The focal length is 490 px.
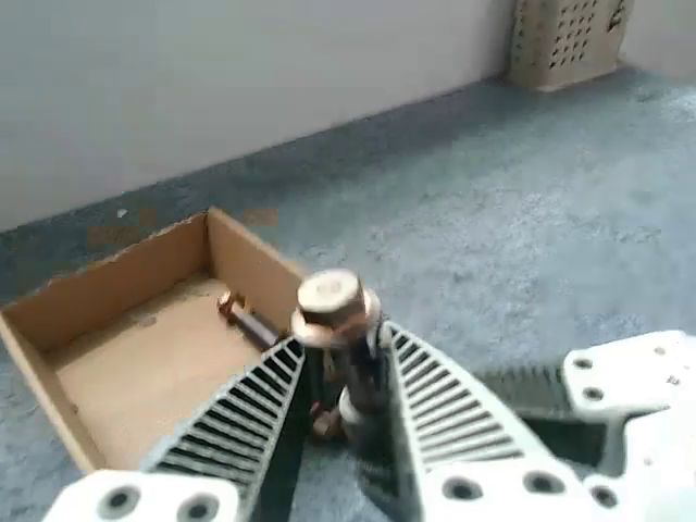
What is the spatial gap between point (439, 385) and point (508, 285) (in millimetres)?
273

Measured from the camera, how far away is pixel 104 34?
0.388 meters

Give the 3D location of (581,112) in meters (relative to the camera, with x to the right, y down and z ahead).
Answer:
(0.257, -0.162, 0.541)

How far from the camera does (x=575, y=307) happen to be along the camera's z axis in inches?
13.23

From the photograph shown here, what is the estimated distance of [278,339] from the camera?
31.2 cm

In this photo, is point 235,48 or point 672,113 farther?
point 672,113

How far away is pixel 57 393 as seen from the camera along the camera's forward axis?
26.8 cm

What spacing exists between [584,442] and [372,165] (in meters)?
0.373

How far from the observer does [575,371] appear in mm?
137

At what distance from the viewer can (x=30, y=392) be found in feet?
0.987

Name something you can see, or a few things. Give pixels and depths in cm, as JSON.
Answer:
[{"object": "bolt", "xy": [328, 299], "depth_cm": 10.7}]

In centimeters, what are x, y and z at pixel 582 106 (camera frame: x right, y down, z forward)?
(26.3, -17.3, 55.1)

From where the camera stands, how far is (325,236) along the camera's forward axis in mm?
398

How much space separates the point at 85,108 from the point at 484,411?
433 millimetres

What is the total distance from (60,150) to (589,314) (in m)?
0.439

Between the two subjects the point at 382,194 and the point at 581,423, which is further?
the point at 382,194

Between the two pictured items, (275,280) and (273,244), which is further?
(273,244)

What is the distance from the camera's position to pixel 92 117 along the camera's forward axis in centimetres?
42.0
